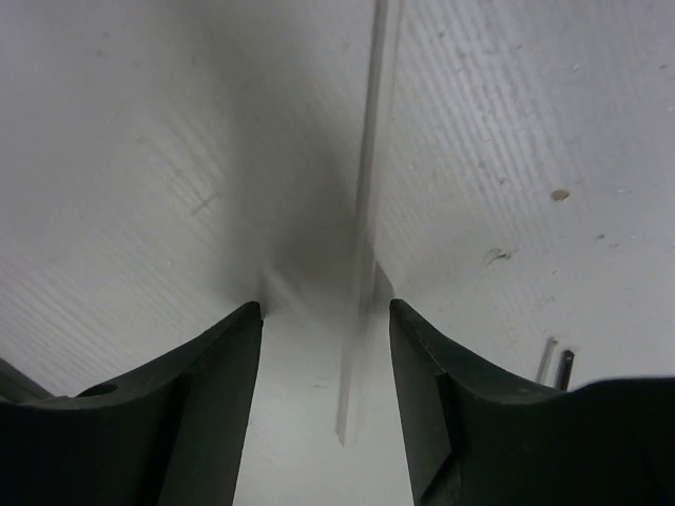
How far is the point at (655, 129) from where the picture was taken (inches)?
4.9
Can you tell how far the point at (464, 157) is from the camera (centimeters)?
12.7
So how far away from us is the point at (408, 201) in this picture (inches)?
5.3
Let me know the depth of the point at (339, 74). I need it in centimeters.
11.4
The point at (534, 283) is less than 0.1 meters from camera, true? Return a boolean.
false
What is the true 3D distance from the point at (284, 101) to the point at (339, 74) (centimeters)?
1.7
